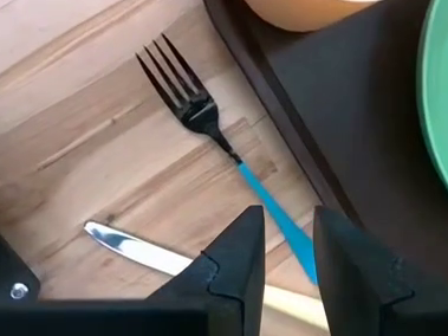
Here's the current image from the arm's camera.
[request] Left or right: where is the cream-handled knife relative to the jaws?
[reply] right
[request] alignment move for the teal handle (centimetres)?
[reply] 1.8 centimetres right / 9.0 centimetres down
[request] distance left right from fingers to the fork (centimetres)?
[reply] 5.6 centimetres left
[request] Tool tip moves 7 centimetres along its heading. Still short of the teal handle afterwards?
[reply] yes
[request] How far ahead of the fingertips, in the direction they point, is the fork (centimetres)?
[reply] 14.5 centimetres
